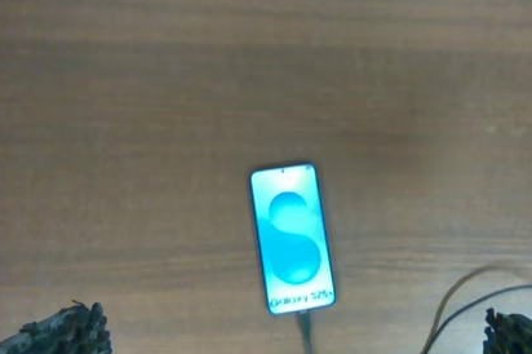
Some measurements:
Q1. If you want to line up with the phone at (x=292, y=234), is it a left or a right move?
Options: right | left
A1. left

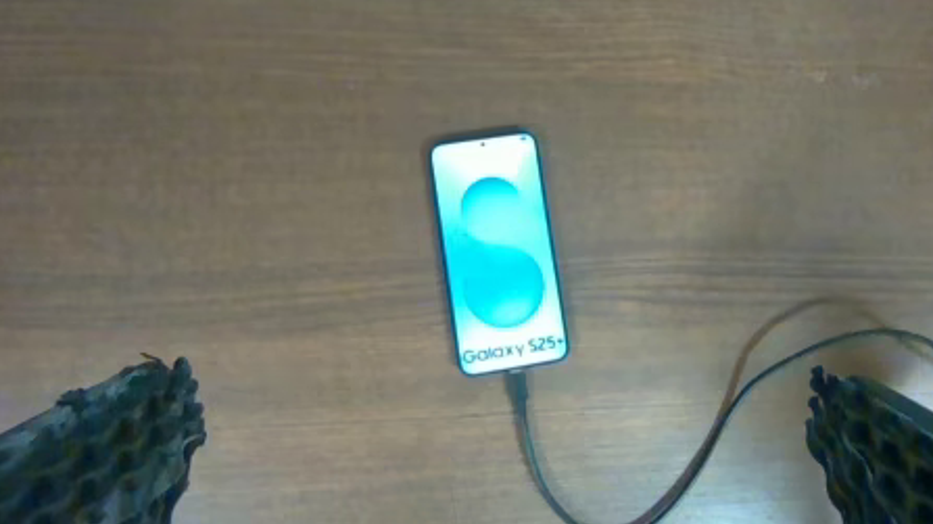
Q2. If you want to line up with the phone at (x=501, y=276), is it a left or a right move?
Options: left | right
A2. left

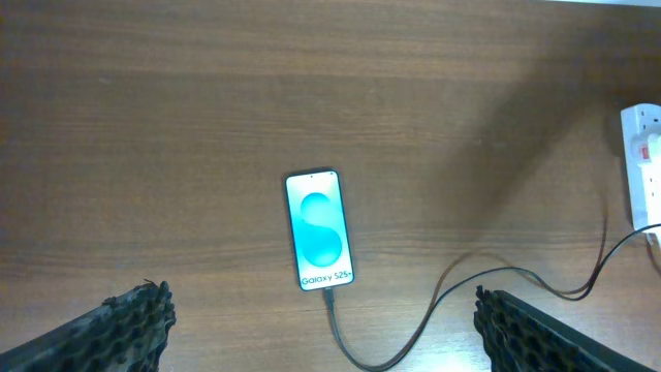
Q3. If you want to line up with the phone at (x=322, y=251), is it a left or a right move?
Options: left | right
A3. left

